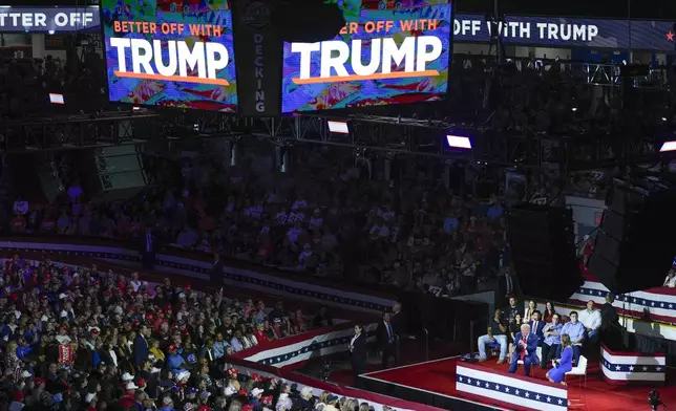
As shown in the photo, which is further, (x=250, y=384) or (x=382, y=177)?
(x=382, y=177)

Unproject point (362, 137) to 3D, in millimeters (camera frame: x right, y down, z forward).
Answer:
(545, -1497, 30438)

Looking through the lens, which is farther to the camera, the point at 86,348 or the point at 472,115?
the point at 472,115

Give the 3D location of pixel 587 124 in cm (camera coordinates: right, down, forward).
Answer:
(501, -164, 2767)

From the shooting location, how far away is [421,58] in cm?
2662

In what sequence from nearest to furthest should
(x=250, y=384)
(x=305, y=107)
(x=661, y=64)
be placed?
(x=250, y=384) < (x=305, y=107) < (x=661, y=64)

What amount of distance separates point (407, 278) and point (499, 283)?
216cm

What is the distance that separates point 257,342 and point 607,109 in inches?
341

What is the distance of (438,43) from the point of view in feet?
87.1

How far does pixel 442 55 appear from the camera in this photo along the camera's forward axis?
26.7 meters

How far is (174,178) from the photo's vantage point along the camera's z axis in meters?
37.1

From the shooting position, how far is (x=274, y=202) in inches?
1336

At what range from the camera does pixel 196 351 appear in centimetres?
2422

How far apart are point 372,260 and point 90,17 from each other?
40.8ft

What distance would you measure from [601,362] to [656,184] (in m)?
5.61

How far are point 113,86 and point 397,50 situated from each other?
6056 mm

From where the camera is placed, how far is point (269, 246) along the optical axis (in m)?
32.4

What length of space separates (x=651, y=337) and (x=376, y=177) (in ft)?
34.3

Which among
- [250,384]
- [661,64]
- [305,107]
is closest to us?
[250,384]

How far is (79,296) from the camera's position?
2703cm

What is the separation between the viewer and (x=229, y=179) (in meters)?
36.4

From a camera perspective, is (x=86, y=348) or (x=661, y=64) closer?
(x=86, y=348)

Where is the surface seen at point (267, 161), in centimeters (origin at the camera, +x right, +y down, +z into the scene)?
(-194, -119, 3759)
